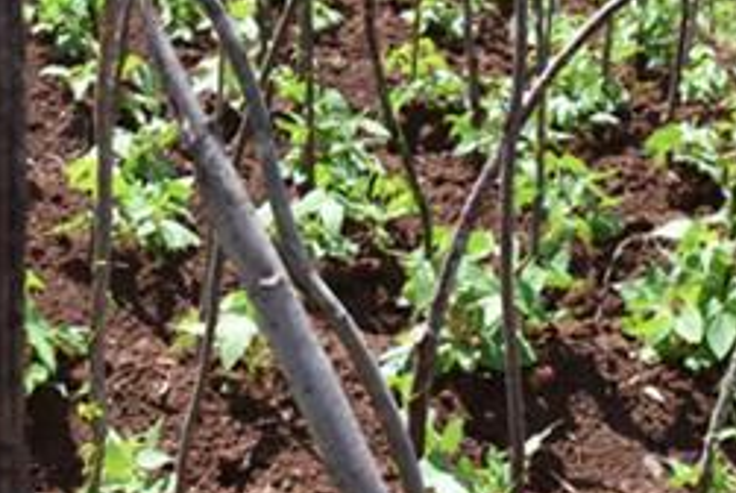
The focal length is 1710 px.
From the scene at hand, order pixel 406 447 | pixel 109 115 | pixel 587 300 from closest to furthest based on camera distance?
pixel 406 447
pixel 109 115
pixel 587 300

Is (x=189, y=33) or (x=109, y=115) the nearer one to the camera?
(x=109, y=115)

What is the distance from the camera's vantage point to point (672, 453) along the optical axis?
3258 millimetres

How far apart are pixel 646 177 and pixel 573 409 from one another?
4.34 feet

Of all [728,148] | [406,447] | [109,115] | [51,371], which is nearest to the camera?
[406,447]

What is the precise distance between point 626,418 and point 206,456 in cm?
82

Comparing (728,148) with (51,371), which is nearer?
(51,371)

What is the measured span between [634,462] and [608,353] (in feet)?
1.17

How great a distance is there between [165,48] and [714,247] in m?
2.47

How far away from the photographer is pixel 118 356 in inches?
136

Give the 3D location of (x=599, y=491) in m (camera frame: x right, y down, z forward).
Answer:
(0.41, 0.44, 3.13)

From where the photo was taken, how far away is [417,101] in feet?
16.3

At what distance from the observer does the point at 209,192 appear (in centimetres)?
98

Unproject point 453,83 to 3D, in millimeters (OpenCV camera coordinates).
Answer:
(241, -462, 4862)

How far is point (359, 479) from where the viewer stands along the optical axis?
38.0 inches

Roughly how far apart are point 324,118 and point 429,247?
0.85 m

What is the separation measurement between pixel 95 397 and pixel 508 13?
165 inches

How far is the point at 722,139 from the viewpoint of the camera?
15.2 feet

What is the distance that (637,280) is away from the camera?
378 centimetres

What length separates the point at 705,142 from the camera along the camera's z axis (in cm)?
431

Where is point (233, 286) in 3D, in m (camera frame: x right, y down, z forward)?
(-0.29, 0.08, 3.65)

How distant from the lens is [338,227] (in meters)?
3.65

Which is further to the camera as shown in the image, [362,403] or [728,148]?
[728,148]
